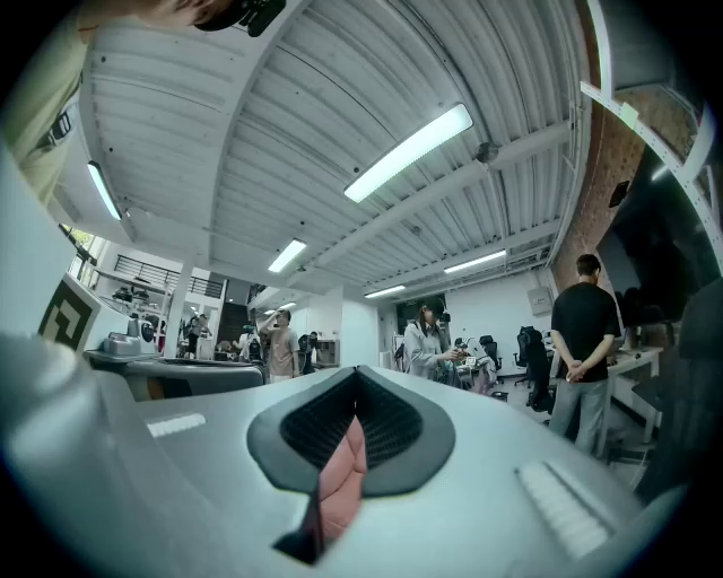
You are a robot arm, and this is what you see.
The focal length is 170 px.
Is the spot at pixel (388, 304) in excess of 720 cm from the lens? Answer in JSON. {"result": false}
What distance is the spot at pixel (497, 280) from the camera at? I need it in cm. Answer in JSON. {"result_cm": 368.7}
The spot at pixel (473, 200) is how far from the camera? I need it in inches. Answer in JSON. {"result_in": 76.2}
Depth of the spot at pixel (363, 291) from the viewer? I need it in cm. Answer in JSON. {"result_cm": 478.2}
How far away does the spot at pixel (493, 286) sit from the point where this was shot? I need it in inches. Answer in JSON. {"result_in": 147.7}
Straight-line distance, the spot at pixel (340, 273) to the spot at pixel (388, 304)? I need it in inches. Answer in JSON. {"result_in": 73.5}
